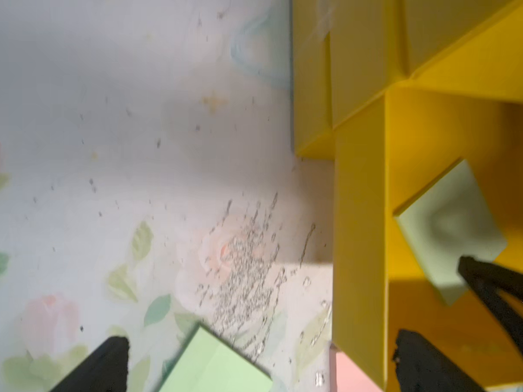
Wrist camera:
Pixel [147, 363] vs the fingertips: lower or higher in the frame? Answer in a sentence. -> In the frame, pixel [147, 363] appears lower than the fingertips.
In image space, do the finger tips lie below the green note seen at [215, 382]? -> Nope.
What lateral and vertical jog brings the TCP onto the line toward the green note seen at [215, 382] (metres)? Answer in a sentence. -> Relative to where the gripper currently aims, the green note seen at [215, 382] lies 0.038 m to the left and 0.164 m down.
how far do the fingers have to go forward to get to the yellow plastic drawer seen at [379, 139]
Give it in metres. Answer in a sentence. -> The yellow plastic drawer seen at [379, 139] lies ahead of the gripper tips, along the gripper axis, by 0.078 m.
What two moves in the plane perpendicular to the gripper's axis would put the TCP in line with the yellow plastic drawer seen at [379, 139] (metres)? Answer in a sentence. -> Aiming the tool tip at the yellow plastic drawer seen at [379, 139] without moving forward requires 0.060 m to the right and 0.035 m up.
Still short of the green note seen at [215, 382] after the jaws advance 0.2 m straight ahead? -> nope
